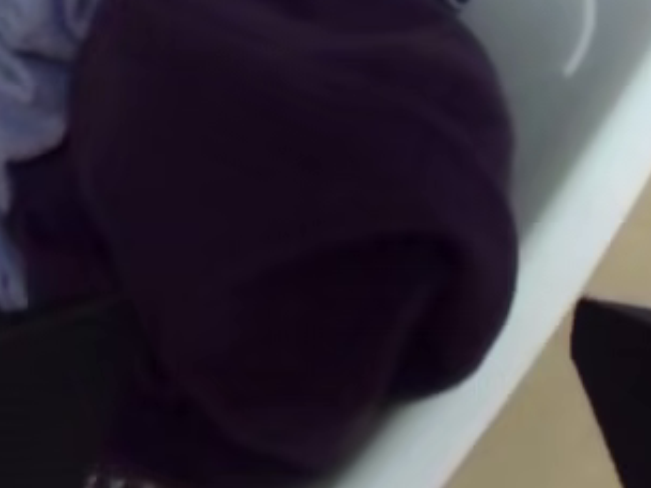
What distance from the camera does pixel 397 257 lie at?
0.457 feet

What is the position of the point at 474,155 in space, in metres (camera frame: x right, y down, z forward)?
(0.029, -0.017, 0.141)

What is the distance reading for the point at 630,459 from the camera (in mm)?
92

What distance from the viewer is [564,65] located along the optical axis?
0.208m

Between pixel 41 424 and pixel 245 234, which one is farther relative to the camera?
pixel 245 234

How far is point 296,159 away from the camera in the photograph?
0.136 meters

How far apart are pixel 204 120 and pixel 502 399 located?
3.59 inches

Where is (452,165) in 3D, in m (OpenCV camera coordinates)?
(0.024, -0.015, 0.138)

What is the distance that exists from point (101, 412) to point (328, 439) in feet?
0.215

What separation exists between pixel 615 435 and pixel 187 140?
93 mm

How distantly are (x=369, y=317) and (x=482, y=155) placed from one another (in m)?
0.039

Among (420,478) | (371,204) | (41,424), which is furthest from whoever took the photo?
(420,478)

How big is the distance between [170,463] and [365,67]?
0.097 m

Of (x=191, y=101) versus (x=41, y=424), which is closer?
(x=41, y=424)

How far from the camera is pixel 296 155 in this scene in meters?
0.136

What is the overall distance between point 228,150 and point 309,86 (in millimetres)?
20

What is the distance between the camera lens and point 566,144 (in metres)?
0.180

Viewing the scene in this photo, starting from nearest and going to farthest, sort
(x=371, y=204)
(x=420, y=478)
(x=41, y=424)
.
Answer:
(x=41, y=424) → (x=371, y=204) → (x=420, y=478)

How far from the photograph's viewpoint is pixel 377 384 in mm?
150

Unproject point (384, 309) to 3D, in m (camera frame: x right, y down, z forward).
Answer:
(0.011, 0.013, 0.143)

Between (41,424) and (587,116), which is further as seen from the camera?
(587,116)

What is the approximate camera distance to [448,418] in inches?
6.39

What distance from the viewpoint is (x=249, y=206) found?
0.454 feet
